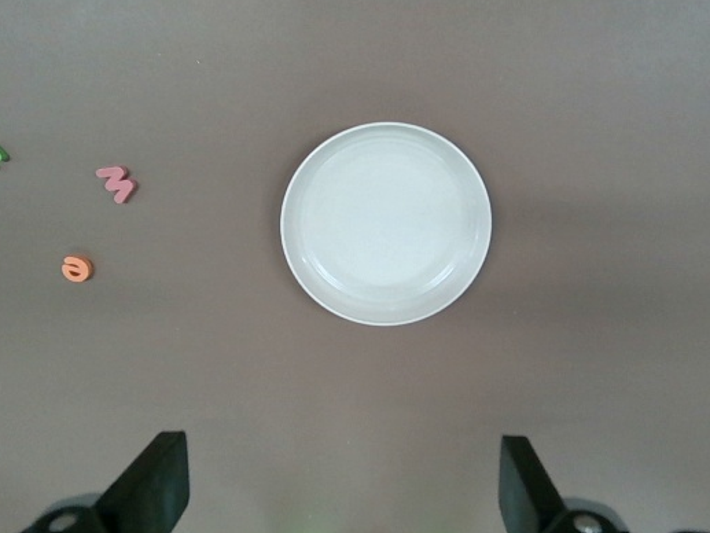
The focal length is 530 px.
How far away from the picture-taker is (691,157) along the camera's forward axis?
1.628 ft

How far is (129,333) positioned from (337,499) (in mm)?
305

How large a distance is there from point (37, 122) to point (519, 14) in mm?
445

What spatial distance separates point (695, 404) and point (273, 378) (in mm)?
479

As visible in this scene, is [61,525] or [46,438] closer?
[61,525]

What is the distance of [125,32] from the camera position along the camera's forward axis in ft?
1.526

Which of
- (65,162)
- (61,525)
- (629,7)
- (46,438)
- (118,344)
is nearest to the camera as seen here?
(61,525)

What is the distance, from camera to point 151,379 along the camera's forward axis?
58.2 cm

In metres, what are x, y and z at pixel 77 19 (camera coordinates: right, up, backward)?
(-0.239, 0.213, -0.462)

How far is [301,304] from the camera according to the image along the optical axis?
0.551m

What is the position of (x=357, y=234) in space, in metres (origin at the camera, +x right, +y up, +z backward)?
(0.003, 0.032, -0.521)

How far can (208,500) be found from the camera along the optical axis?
0.637m

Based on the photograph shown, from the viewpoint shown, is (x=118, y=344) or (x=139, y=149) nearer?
(x=139, y=149)

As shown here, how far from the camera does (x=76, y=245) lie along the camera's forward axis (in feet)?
1.742

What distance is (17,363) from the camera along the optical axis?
1.888ft

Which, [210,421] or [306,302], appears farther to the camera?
[210,421]

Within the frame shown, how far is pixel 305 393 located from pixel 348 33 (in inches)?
14.49

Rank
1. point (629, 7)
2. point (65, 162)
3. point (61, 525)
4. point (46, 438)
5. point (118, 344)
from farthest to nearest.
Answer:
point (46, 438) → point (118, 344) → point (65, 162) → point (629, 7) → point (61, 525)

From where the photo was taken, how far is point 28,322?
559mm

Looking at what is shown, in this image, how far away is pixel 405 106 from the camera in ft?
1.586

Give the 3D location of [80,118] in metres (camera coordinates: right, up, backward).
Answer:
(-0.249, 0.134, -0.490)

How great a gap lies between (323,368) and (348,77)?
299 mm

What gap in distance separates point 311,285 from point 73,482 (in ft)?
1.235
